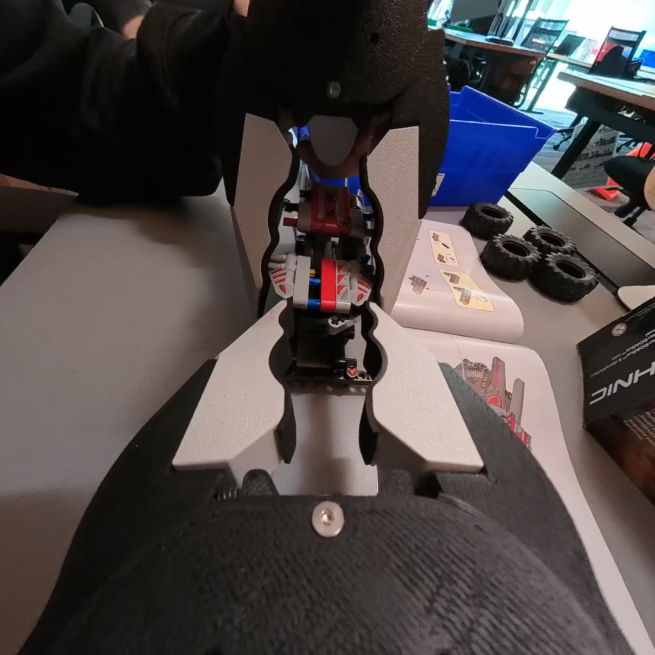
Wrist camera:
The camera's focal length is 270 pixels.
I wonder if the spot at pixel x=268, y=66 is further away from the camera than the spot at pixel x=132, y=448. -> yes
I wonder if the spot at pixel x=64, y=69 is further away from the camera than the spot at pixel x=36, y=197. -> no
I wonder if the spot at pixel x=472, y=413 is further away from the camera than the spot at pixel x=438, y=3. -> no
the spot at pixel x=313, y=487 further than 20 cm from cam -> no
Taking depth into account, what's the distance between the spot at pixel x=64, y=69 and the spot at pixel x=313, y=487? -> approximately 34.6 cm
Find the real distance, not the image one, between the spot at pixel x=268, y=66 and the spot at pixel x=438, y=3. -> approximately 504.8 cm
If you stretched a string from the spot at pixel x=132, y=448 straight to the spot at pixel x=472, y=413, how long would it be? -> approximately 8.6 cm
